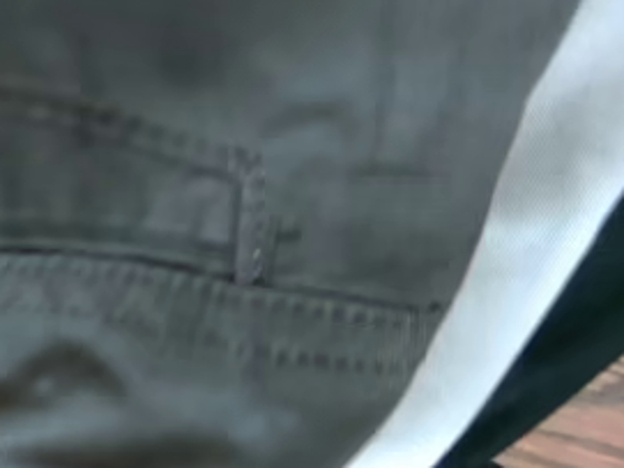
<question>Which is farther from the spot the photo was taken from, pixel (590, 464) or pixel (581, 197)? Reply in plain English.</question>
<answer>Pixel (590, 464), it's more distant.</answer>
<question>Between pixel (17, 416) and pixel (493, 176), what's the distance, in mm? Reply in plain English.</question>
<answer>Close to 101 mm.</answer>
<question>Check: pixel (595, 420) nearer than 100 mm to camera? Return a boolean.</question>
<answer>False</answer>
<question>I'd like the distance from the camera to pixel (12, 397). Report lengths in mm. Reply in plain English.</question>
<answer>Pixel (12, 397) sits about 144 mm away.</answer>
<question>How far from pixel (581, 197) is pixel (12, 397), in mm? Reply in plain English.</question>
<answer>Straight line: 111 mm.</answer>
